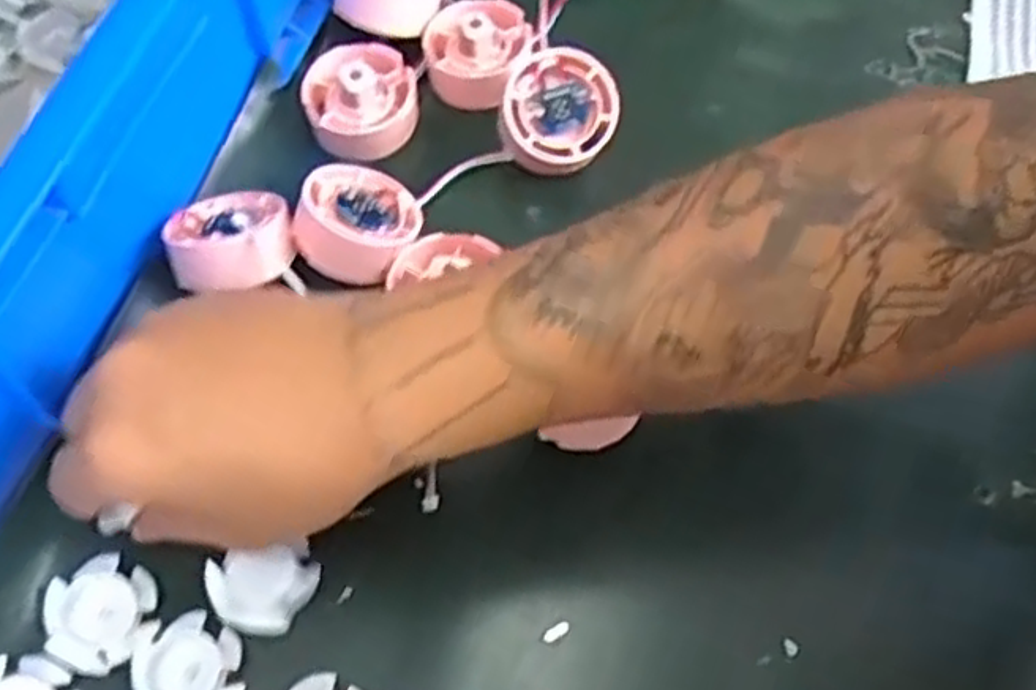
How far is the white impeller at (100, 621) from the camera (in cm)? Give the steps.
Edge pixels: (102, 553), (102, 676)
True span: about 4.7 cm
Apparent span = 676 - 553 = 123 px
Focal length: about 960 px
Depth = focal length * true span / apparent span = 960 * 4.7 / 123 = 36.7 cm
